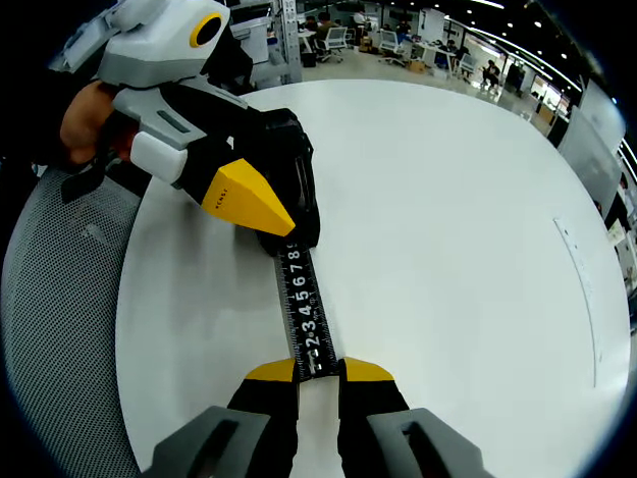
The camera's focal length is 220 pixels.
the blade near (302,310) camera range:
12.1 cm
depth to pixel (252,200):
11.3 cm
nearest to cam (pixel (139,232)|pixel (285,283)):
pixel (285,283)
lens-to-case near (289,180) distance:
13.4 cm
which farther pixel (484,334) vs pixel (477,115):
pixel (477,115)
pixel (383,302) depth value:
14.3 cm
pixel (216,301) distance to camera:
14.7 cm
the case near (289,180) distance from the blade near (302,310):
8.0 cm
